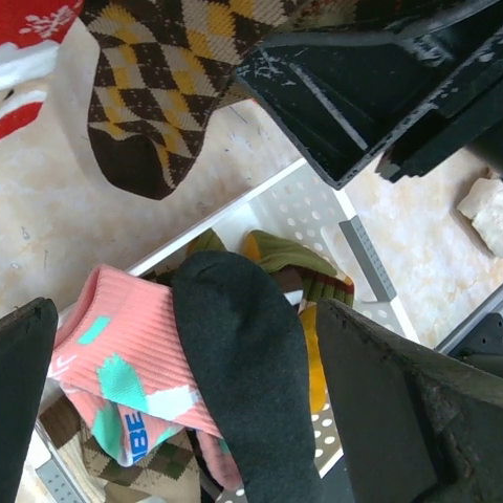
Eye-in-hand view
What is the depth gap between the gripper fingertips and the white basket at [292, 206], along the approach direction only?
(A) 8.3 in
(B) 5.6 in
(A)
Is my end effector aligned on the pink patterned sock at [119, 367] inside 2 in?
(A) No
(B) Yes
(A)
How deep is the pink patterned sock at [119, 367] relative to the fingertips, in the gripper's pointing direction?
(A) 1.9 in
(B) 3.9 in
(A)
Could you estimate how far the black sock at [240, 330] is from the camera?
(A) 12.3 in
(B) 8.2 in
(A)
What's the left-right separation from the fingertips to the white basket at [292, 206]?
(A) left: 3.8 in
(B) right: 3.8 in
(B)
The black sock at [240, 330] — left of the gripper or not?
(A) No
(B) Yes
(A)
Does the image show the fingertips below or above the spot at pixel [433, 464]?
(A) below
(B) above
(B)
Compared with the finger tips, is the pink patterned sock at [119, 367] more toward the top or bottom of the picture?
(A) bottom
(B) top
(A)
